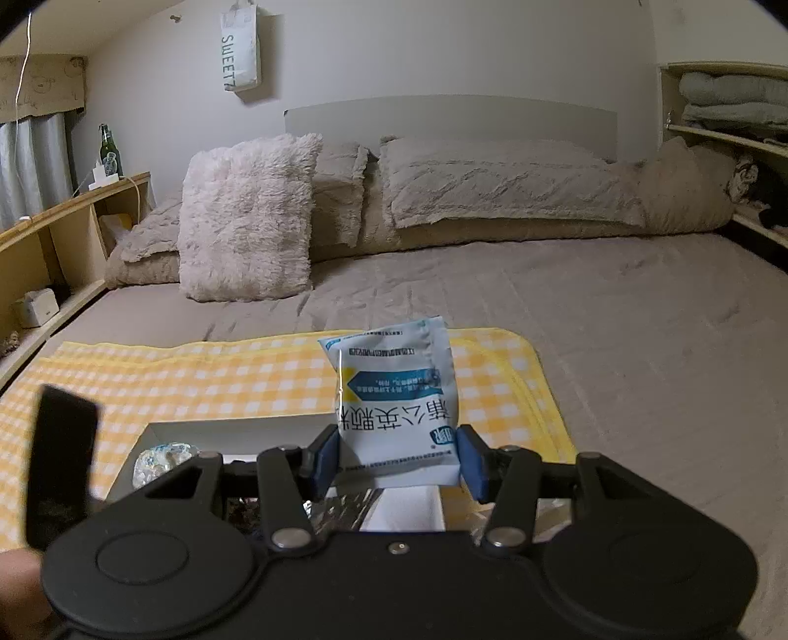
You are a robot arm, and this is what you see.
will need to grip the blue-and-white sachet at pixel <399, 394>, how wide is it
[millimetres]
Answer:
Maybe 46 millimetres.
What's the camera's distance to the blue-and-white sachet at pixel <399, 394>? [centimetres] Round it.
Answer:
Somewhere near 14 centimetres.
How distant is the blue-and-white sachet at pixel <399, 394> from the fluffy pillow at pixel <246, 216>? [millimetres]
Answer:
approx 680 millimetres
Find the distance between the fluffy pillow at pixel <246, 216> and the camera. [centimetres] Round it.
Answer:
I'd say 67 centimetres.
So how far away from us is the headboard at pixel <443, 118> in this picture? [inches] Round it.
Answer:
Maybe 40 inches.
